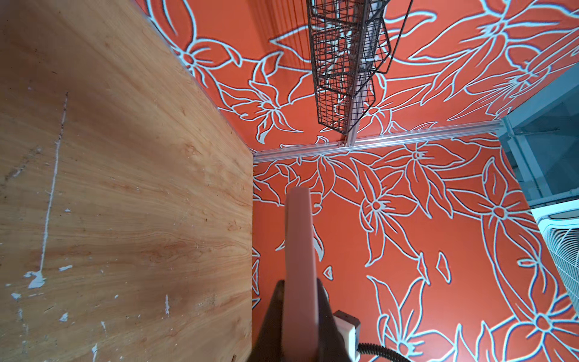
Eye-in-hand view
Relative to the camera, is point (408, 265) farther off than point (142, 278)? (Y/N)

Y

Find the distance between point (80, 80) and the camera. Answer in mm. Number only.

231

Need depth of point (466, 178) from the camera. Answer in mm. Number only.

728

Can you tell me which is farther away, point (492, 267) or point (483, 131)?

point (483, 131)

I need the actual distance from point (408, 265) to point (142, 278), not the on-screen one. Answer in mm. Number only.

723

